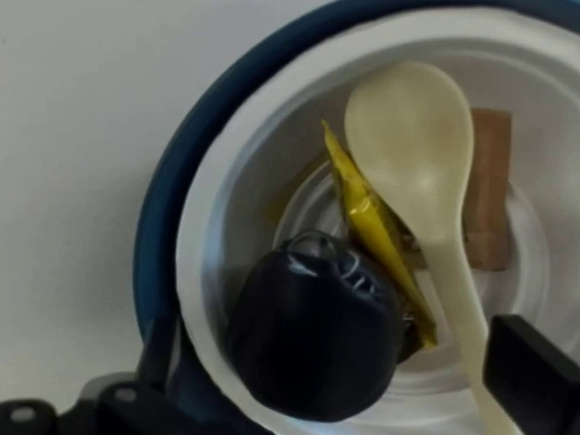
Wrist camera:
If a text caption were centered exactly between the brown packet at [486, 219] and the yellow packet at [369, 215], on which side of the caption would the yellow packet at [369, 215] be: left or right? Left.
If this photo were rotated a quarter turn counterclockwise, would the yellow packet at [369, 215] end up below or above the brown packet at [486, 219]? Below.
